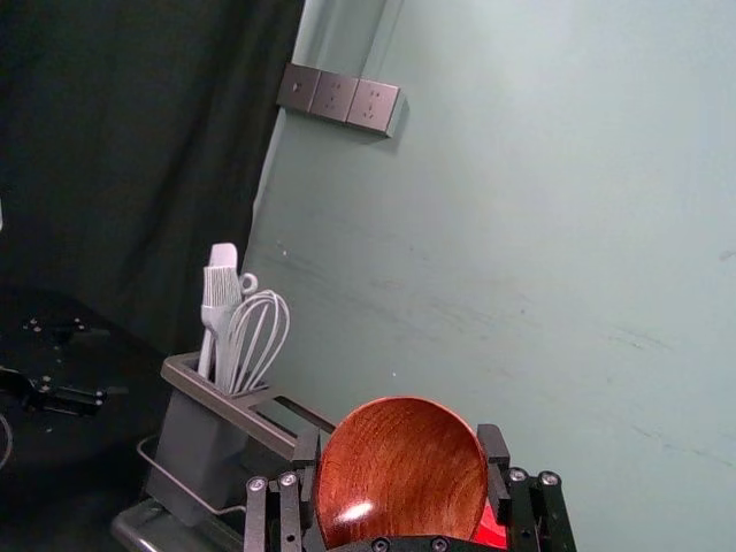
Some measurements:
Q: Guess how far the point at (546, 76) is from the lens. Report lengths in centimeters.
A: 77.0
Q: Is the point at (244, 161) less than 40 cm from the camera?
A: nope
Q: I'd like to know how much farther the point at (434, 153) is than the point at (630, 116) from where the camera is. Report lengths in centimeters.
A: 12.8
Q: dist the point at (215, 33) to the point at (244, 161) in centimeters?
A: 23.9
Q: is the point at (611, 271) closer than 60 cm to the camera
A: nope
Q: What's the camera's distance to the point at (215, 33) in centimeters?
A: 83.1
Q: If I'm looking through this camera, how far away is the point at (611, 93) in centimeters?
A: 73.2
